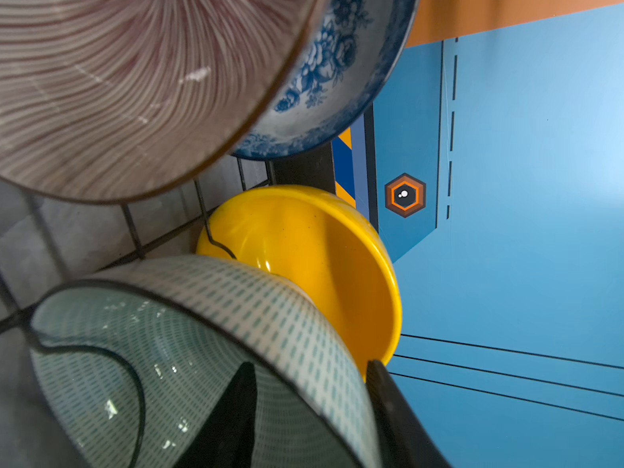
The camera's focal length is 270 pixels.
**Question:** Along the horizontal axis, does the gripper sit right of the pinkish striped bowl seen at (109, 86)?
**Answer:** Yes.

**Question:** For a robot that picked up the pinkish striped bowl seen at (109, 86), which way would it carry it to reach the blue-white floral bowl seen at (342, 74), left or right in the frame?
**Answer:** right

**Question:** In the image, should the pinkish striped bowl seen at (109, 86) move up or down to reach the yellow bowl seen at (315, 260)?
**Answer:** down

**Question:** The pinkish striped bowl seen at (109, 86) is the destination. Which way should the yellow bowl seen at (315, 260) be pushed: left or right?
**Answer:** left

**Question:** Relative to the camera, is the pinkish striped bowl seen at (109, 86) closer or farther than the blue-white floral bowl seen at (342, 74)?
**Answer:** closer

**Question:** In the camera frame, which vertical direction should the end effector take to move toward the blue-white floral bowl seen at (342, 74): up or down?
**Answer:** up

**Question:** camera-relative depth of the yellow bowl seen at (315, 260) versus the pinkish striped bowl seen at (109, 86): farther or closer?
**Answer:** farther

